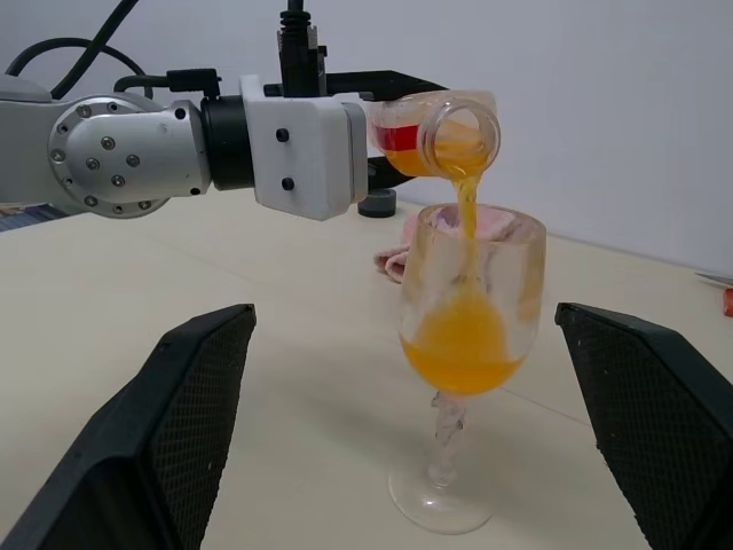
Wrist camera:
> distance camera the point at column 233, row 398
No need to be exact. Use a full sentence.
Relative to the camera, the point at column 233, row 398 sits at a depth of 3 inches.
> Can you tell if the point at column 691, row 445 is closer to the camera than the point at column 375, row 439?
Yes.
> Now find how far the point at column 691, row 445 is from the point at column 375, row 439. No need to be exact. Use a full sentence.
distance from the point at column 375, row 439 to the point at column 691, row 445 is roughly 10 inches
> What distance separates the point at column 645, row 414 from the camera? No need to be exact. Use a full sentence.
The point at column 645, row 414 lies at roughly 3 inches from the camera.
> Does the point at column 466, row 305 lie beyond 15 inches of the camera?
No.
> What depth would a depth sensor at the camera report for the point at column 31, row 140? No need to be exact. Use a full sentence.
The camera is separated from the point at column 31, row 140 by 8 inches.
